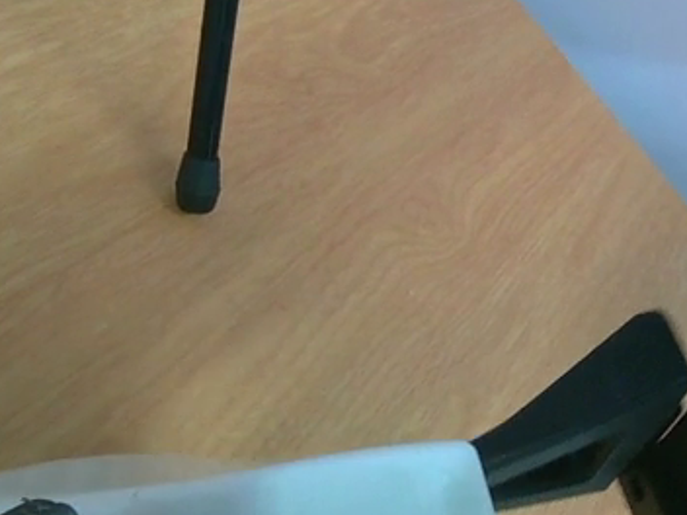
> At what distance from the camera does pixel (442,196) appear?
It's roughly 43.7 centimeters from the lens.
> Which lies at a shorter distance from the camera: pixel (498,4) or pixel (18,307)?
Pixel (18,307), by the look of it.
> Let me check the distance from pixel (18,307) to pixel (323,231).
14.3 centimeters or so.
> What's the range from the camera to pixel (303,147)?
That's 39.9 centimeters.
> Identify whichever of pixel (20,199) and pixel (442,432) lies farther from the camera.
It's pixel (442,432).
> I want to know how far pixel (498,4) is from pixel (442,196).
Close to 21.8 centimeters.
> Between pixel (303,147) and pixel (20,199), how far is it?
Roughly 14.1 centimeters in a straight line.
